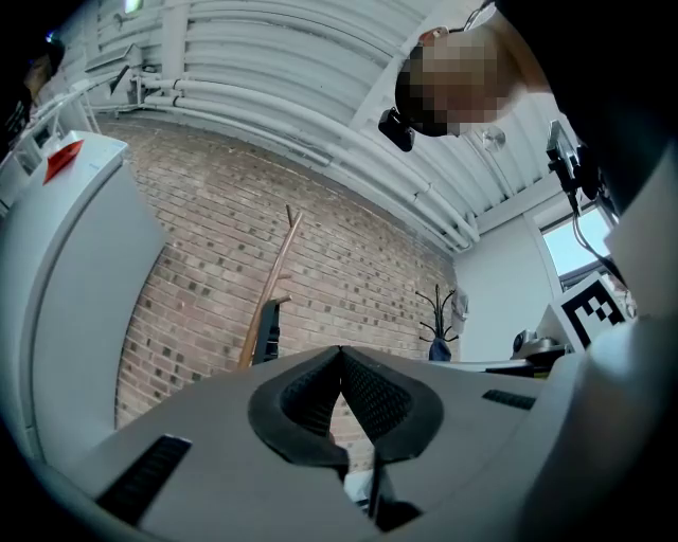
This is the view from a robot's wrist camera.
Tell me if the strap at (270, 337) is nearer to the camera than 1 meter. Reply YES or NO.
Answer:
YES
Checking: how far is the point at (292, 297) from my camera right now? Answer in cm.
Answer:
roughly 84.4 centimeters
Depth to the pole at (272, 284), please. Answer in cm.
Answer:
roughly 49.6 centimeters
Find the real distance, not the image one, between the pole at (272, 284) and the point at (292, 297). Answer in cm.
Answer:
roughly 36.5 centimeters
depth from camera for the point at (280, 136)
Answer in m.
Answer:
roughly 0.975 meters
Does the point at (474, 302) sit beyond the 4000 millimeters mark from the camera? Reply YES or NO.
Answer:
NO
